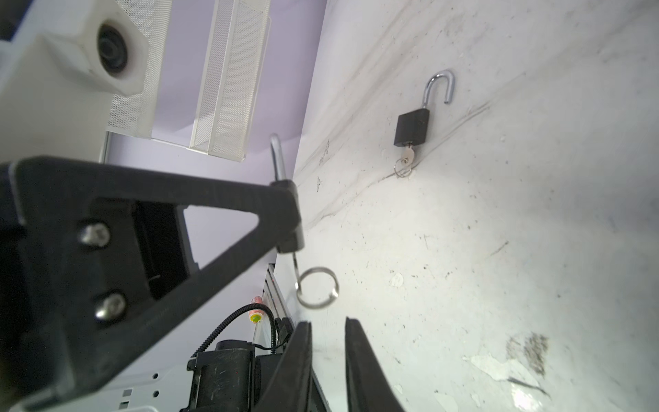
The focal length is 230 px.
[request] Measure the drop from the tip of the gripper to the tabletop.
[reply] I'd estimate 113 mm.
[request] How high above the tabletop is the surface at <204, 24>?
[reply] It's 243 mm up.
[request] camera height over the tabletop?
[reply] The camera is at 161 mm.
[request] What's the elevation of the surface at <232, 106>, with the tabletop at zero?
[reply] Its height is 160 mm.
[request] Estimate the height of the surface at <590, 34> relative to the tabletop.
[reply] It's 0 mm up.
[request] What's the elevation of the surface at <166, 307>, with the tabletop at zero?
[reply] Its height is 169 mm.
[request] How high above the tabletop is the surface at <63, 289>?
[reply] It's 194 mm up.
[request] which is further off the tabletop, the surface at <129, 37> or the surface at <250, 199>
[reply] It's the surface at <129, 37>.
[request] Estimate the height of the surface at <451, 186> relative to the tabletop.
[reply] It's 0 mm up.
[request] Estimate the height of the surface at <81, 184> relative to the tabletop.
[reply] Its height is 197 mm.
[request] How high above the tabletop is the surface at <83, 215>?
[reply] It's 195 mm up.
